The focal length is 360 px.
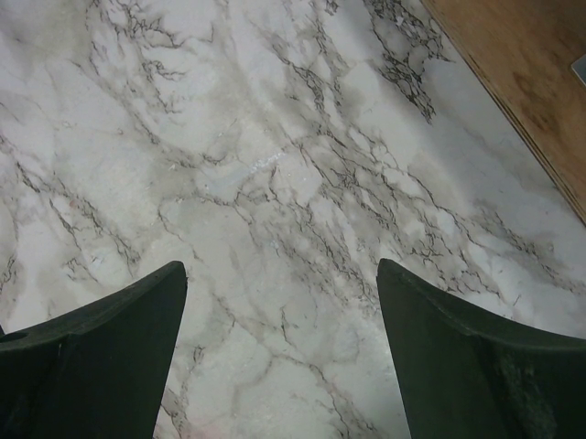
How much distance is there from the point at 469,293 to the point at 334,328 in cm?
11.2

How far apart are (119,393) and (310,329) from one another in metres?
0.20

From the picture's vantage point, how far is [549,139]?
0.28 m

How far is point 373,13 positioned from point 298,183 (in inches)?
6.28

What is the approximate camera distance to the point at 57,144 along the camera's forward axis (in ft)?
0.94

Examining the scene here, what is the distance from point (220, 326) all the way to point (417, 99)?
0.24m

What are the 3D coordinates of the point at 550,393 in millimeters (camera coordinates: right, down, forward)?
(38, 26, 53)

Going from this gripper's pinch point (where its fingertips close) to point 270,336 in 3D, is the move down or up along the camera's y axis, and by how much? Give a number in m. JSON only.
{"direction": "down", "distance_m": 0.070}

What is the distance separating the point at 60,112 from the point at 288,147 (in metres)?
0.19

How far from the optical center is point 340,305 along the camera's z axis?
28.3 centimetres

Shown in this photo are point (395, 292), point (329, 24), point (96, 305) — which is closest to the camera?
point (96, 305)

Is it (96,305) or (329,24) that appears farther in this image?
(329,24)

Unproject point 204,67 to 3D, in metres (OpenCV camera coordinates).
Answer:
(-0.075, -0.127, 0.294)

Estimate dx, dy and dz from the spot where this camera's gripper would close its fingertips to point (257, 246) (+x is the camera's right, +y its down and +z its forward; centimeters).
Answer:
(-2.4, 0.0, 13.5)

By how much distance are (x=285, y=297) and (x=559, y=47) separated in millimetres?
301

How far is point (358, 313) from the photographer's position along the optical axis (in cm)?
28.3

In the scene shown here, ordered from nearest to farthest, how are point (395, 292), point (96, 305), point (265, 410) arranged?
point (96, 305) < point (395, 292) < point (265, 410)

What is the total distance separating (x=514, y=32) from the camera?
0.29 meters

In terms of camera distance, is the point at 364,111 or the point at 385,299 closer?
the point at 385,299

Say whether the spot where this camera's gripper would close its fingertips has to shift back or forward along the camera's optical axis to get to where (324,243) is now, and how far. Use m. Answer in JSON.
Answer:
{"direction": "forward", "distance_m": 0.137}

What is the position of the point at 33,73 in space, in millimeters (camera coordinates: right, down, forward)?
(-214, -121, 290)

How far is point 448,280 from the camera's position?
28.7cm

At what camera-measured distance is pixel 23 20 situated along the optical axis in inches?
11.52

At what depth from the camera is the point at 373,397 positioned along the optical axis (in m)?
0.28

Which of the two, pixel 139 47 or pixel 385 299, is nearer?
pixel 385 299

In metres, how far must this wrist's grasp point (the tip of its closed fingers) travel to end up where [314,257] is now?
0.14

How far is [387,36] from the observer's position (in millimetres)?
300
